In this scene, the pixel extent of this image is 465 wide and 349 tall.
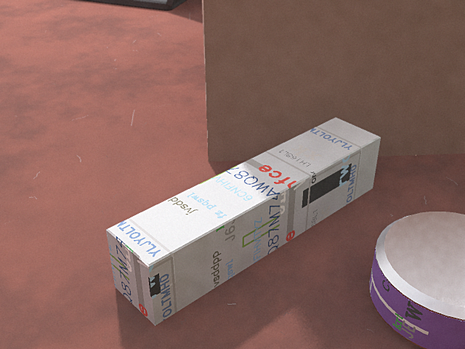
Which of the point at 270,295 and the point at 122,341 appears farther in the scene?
the point at 270,295

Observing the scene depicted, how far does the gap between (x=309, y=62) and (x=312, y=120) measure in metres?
0.05

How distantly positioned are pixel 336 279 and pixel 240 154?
0.14 m

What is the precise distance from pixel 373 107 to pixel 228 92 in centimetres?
11.0

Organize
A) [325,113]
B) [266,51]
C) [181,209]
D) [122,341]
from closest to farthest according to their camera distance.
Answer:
[122,341], [181,209], [266,51], [325,113]

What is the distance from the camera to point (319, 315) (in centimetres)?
31.5

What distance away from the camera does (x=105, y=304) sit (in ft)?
1.06

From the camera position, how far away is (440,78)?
42.1 centimetres

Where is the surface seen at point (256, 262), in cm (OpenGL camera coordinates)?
(1.5, -5.4, -35.2)

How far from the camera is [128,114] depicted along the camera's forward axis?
517 mm

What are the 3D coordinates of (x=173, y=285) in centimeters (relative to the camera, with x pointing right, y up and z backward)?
(-3.1, -5.9, -30.5)

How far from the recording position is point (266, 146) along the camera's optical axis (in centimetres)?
44.5

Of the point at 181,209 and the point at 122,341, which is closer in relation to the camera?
the point at 122,341

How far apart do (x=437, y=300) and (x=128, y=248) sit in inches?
6.10

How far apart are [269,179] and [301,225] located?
1.66 inches

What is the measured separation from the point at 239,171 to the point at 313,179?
0.151 ft

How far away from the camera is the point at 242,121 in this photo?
1.417 ft

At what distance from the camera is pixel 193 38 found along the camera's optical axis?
0.68m

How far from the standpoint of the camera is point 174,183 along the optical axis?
424mm

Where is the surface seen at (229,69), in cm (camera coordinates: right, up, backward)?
(-0.2, 7.4, -40.8)

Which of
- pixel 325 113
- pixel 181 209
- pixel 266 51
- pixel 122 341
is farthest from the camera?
pixel 325 113

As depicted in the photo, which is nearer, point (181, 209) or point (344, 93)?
point (181, 209)

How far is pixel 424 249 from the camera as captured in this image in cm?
30.9
